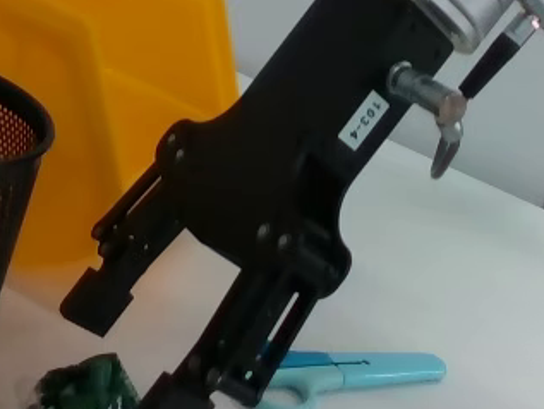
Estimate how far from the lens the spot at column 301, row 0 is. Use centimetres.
Maybe 80.9 centimetres.
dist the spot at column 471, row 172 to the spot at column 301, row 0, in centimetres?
Roughly 18.9 centimetres in a straight line.
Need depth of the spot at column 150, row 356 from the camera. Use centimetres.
About 42.6 centimetres from the camera.
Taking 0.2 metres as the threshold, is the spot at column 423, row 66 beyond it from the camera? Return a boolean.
true
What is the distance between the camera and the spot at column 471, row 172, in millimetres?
Depth: 814 millimetres.
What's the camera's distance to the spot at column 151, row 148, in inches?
Roughly 20.8 inches from the viewpoint.
